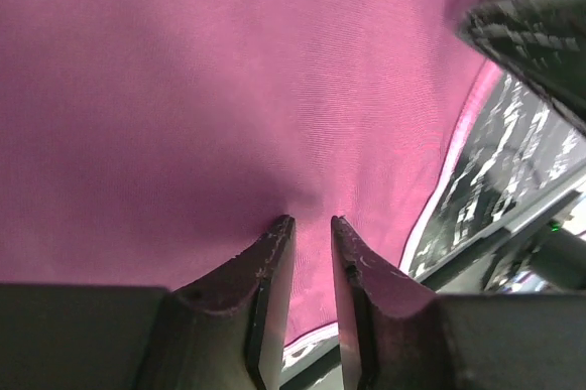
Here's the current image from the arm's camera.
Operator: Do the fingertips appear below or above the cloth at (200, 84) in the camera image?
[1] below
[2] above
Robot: 1
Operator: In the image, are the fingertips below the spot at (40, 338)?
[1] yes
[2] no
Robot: 2
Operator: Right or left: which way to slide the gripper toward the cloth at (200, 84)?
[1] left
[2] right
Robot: 1
